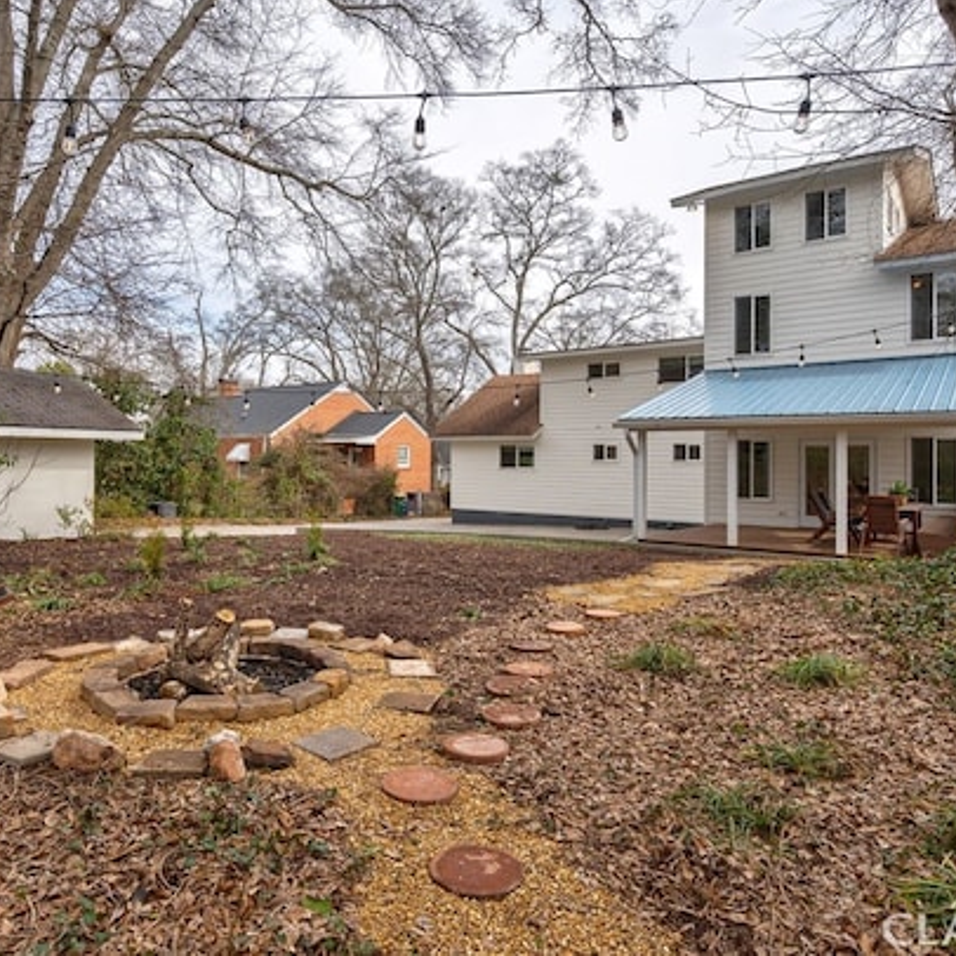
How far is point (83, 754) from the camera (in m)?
2.812
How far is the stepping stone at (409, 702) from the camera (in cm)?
373.4
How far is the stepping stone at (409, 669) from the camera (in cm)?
432.8
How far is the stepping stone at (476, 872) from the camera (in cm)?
224.5
